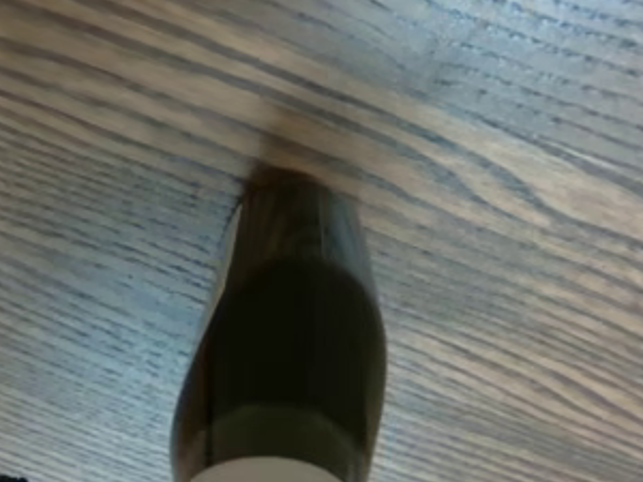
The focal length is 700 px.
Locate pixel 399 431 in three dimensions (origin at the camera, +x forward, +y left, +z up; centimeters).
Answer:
(19.7, -2.2, -5.4)

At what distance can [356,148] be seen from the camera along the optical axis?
0.543 ft

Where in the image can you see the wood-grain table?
(603, 97)

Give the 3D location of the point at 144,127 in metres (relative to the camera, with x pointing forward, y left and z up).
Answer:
(0.162, 0.042, 0.027)

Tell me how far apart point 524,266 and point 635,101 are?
45 mm

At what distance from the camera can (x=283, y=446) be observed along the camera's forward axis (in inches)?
3.37

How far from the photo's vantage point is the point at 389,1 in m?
0.153

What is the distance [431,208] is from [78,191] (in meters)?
0.086

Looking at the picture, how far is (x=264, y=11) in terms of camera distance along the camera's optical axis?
0.153m

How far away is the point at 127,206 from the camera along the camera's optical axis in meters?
0.170

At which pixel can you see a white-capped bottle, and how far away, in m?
(281,420), 0.090 m

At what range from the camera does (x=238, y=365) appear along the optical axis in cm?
9.9

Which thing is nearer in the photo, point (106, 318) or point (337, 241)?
point (337, 241)

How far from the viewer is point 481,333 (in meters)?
0.185

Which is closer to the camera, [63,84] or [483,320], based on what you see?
[63,84]

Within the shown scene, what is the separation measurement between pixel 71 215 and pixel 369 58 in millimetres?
81

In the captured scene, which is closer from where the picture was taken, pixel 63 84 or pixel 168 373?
pixel 63 84

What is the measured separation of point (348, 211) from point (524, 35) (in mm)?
54

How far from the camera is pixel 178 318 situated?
18.2 cm
